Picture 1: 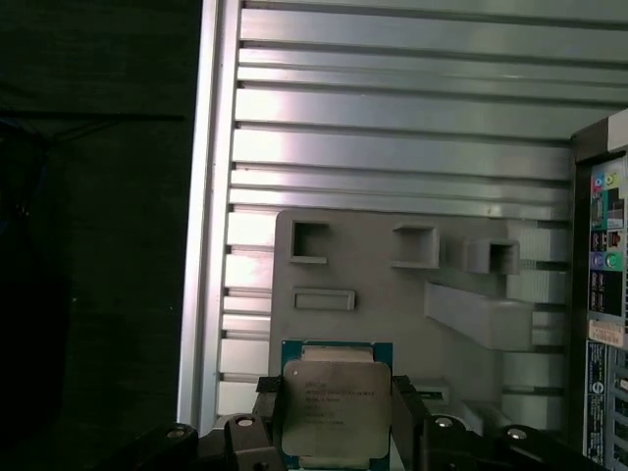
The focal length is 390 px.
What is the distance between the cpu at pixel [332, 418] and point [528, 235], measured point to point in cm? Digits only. 30.5
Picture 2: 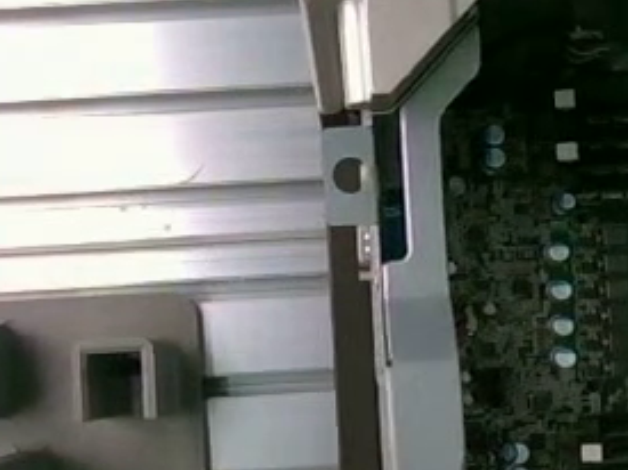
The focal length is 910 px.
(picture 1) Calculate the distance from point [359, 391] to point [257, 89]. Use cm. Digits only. 31.3
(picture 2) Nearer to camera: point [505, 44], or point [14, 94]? point [505, 44]
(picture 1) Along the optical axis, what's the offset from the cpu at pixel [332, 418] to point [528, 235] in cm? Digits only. 21.9
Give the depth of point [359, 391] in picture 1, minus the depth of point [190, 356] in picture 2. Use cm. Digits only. -22.0
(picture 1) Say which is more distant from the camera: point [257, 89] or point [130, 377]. point [130, 377]
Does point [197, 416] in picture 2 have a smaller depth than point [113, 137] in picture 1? yep
